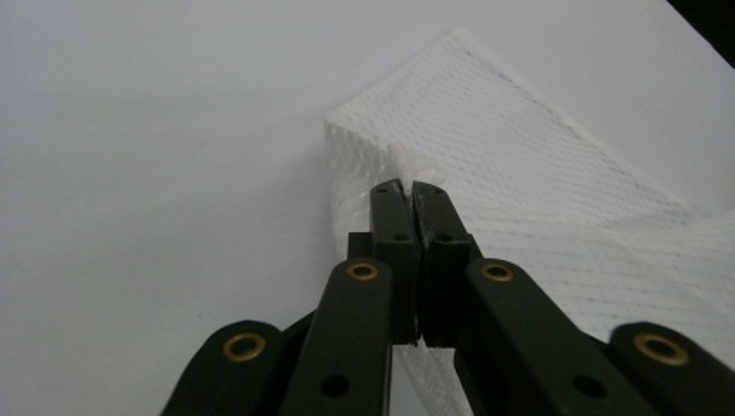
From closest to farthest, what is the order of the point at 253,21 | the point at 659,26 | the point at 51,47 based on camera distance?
the point at 51,47, the point at 253,21, the point at 659,26

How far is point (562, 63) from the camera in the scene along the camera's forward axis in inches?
12.59

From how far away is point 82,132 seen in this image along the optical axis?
0.15 meters

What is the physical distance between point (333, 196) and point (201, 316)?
0.234 feet

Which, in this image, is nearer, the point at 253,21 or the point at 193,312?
the point at 193,312

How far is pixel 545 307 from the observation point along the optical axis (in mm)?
64

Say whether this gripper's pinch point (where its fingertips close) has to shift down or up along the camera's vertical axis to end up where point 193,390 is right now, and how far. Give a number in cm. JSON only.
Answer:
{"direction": "down", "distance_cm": 1.8}

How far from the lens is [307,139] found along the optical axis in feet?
0.58

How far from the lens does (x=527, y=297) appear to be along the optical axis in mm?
67

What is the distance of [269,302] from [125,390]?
1.94 inches

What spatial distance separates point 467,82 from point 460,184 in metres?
0.09

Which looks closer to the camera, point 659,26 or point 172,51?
point 172,51

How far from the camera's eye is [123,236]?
13.4 cm

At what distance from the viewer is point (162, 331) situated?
0.403 ft

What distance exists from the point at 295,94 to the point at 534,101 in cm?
17.5

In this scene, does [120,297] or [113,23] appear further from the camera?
[113,23]

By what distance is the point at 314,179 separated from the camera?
0.548 feet

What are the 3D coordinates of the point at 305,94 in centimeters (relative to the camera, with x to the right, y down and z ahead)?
(-3.0, -5.7, 19.1)

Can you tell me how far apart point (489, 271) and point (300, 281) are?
3.31 inches

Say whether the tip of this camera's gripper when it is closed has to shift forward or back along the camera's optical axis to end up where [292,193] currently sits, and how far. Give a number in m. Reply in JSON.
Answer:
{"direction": "forward", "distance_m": 0.047}

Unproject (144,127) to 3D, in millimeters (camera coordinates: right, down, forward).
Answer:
(-92, -33, 156)

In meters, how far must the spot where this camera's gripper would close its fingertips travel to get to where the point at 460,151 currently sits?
0.12

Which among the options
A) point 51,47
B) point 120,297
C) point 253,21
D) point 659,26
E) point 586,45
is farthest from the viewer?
point 659,26

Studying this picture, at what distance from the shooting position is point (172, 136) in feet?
0.52

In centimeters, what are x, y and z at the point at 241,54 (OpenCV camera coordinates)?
(-6.3, -7.8, 19.0)

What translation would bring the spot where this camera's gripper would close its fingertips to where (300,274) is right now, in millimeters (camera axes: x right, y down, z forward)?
(-36, 19, 32)
